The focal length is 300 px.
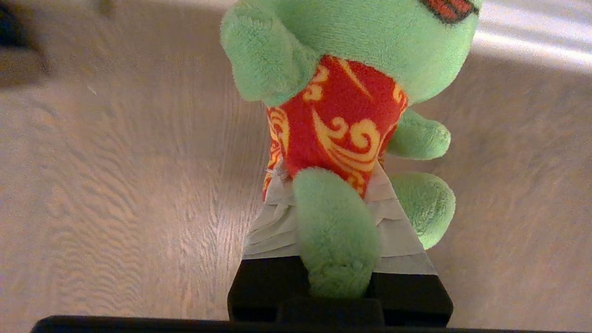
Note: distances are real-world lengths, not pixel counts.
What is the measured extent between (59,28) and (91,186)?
0.227 metres

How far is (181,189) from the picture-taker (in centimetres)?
50.3

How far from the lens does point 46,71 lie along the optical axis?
0.400 meters

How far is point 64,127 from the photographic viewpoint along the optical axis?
0.428 meters

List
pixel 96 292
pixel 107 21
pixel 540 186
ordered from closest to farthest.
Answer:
1. pixel 107 21
2. pixel 96 292
3. pixel 540 186

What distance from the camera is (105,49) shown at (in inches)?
16.15

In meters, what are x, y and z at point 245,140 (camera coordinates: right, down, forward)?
(-0.089, -0.052, 0.504)

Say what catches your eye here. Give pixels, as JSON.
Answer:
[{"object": "frog", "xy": [342, 115]}]

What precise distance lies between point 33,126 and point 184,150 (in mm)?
206

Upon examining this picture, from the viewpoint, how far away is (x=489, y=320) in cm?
81.0

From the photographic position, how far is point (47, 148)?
1.418 feet

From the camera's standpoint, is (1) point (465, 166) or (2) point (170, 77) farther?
(1) point (465, 166)

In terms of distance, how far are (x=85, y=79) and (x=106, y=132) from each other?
0.079 m

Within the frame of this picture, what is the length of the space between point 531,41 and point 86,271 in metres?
0.856

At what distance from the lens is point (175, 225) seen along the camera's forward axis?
0.522m

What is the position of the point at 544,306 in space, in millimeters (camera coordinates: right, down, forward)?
(689, 381, 830)

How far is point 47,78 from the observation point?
40.3 centimetres
